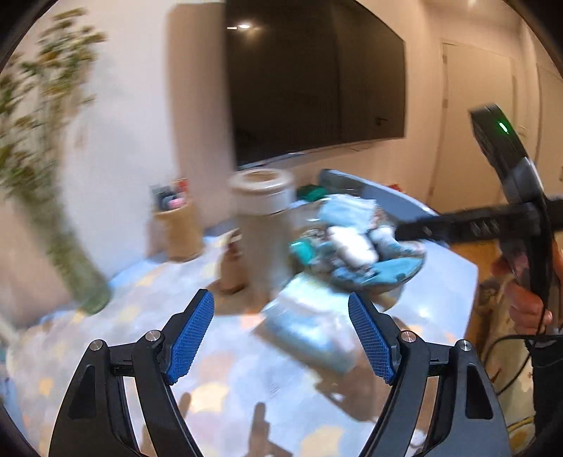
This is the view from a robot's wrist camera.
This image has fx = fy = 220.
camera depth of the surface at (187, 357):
7.5 centimetres
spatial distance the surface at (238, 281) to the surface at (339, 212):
19.9 centimetres
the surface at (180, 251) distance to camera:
40.0 centimetres
